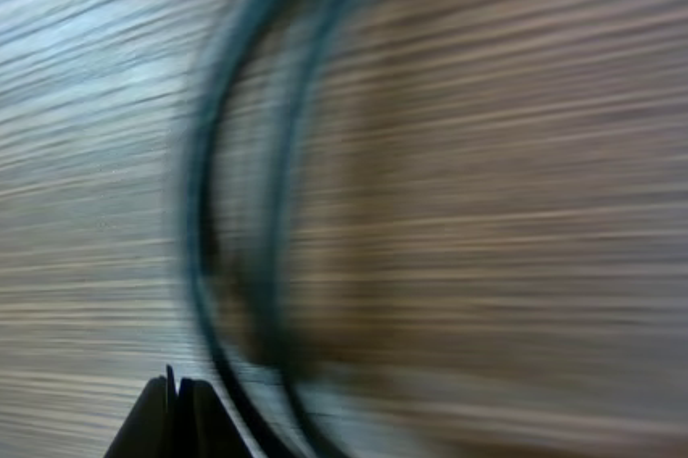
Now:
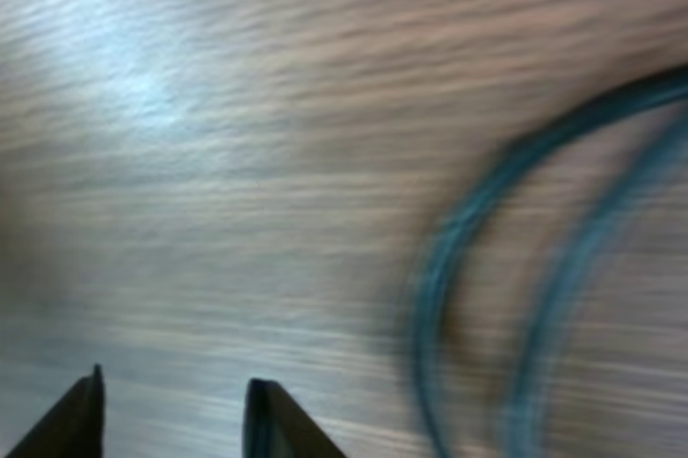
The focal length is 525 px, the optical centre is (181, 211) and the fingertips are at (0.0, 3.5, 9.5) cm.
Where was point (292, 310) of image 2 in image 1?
[89, 260]
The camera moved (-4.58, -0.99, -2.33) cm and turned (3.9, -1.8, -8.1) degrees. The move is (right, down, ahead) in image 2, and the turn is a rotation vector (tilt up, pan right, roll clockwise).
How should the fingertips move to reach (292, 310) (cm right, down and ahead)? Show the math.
Same point in image 1: (89, 260)
Lens distortion: small
Without the rotation = (89, 260) rotated by (-3.9, 1.8, 8.1) degrees = (97, 283)
Shift in x = 97 - 292 = -195 px
Pixels from centre = 97 - 181 = -84 px
Depth = (focal length * move right - pixels from centre * move ahead) / shift = (525 * (-4.58) - (-84) * (-2.33)) / (-195) = (-2404.5 - 195.72) / (-195) = -2600.22 / (-195) = 13.3 cm
Right of the camera = (x - centre x) * depth / focal length = (292 - 181) * 13.3 / 525 = 2.8 cm
Down from the camera = (y - centre y) * depth / focal length = (310 - 211) * 13.3 / 525 = 2.5 cm
From the fingertips = (right, down, depth) - fingertips = (2.8, 2.5, 13.3) - (0.0, 3.5, 9.5) = (2.8, -1.0, 3.8) cm
Between the fingers? no
